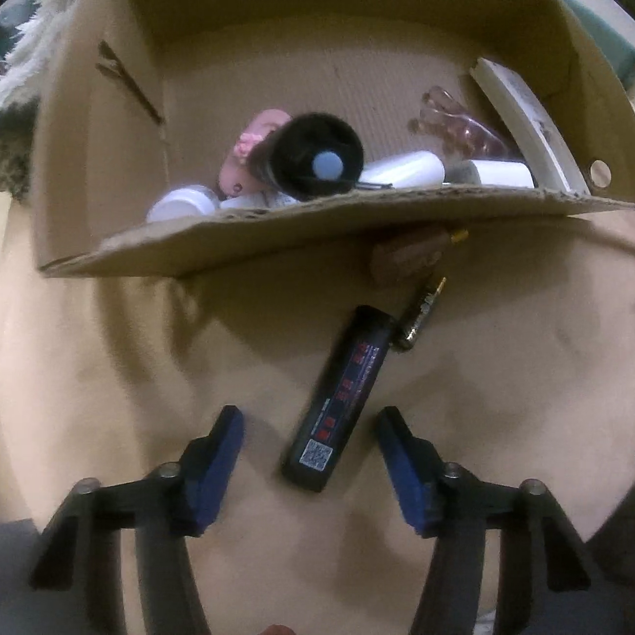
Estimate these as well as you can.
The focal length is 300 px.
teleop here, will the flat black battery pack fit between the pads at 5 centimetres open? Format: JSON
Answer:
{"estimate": true}
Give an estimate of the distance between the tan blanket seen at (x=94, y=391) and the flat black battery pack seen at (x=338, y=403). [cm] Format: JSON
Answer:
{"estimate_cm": 12.0}
